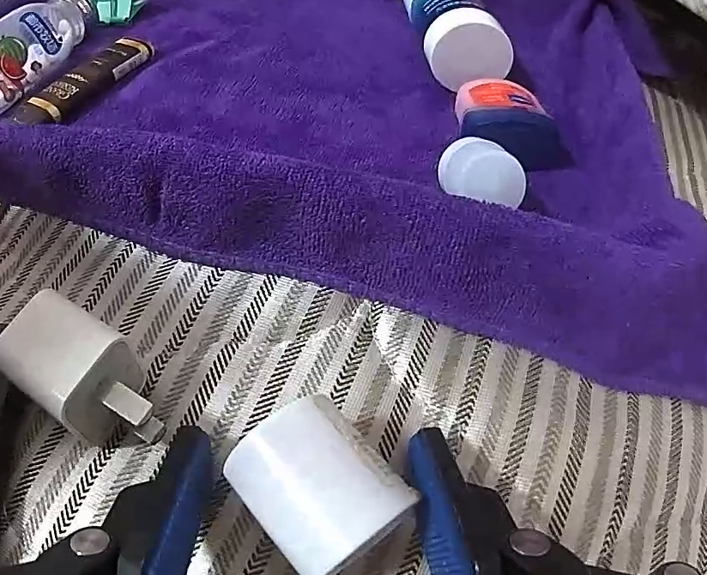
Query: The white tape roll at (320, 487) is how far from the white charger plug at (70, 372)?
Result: 0.06 metres
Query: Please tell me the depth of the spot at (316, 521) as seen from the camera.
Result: 0.09 metres
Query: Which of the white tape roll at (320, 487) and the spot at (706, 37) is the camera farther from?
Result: the spot at (706, 37)
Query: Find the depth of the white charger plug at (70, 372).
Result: 0.10 metres
